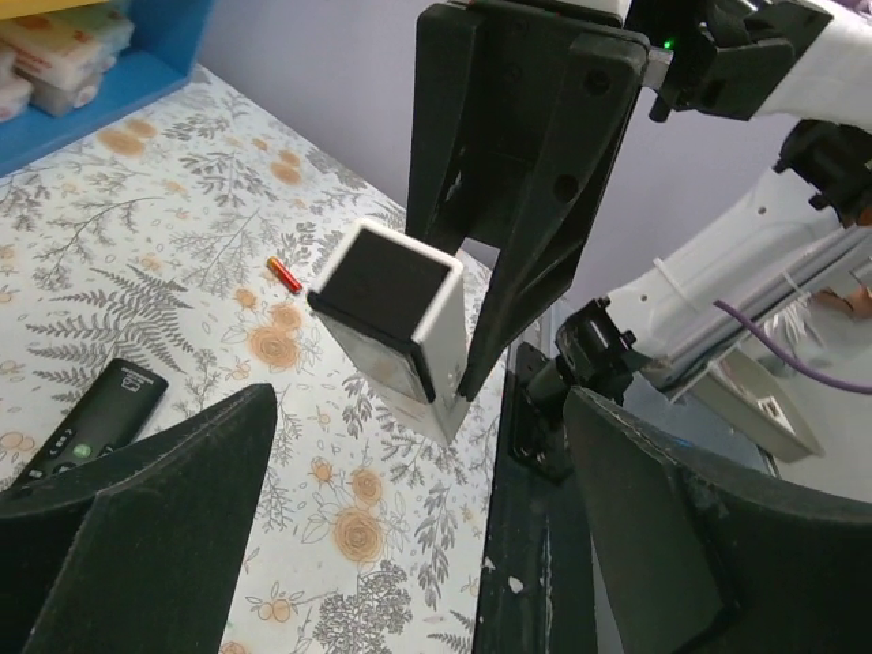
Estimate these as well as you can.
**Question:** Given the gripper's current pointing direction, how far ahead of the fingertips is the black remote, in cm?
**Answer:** 9.1 centimetres

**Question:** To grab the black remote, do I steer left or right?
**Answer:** left

